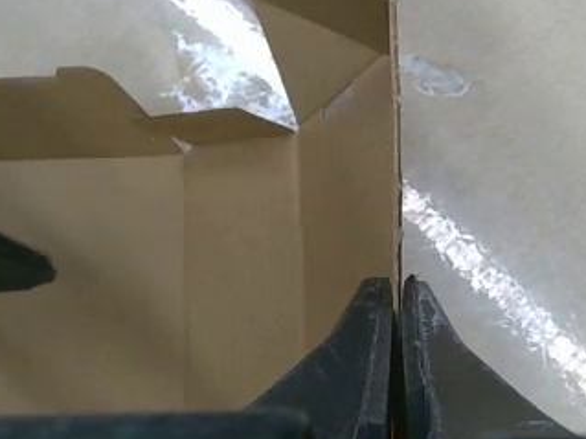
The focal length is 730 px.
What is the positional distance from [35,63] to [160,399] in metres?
0.140

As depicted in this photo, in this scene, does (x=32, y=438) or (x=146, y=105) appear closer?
(x=32, y=438)

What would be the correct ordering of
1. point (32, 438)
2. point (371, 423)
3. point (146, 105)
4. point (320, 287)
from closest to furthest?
point (32, 438) → point (371, 423) → point (320, 287) → point (146, 105)

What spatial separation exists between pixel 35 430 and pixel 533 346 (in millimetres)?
258

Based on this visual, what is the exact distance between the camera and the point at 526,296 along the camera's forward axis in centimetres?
27.0

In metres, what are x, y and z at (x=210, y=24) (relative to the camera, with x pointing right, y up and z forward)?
(-0.032, 0.077, 0.293)

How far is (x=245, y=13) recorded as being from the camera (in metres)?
0.292

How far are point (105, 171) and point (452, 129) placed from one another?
13.3 cm

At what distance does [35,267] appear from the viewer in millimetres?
218

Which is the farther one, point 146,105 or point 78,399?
point 146,105

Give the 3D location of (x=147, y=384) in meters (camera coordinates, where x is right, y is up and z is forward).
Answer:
(-0.051, -0.059, 0.268)

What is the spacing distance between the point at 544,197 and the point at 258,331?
0.120 metres

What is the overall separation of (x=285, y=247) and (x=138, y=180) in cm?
6.2

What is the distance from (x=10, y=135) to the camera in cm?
28.9

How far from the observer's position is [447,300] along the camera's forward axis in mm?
274

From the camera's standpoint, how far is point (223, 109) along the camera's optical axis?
0.275 m

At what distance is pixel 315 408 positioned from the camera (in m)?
0.082

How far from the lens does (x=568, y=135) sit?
0.893 ft

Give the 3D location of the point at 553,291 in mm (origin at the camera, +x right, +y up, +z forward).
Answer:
(101, -28, 269)

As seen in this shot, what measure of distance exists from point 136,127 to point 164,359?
0.086 m

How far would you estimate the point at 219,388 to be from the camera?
0.266 meters

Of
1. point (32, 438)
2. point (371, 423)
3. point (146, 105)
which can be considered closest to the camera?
point (32, 438)

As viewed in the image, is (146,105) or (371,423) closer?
(371,423)
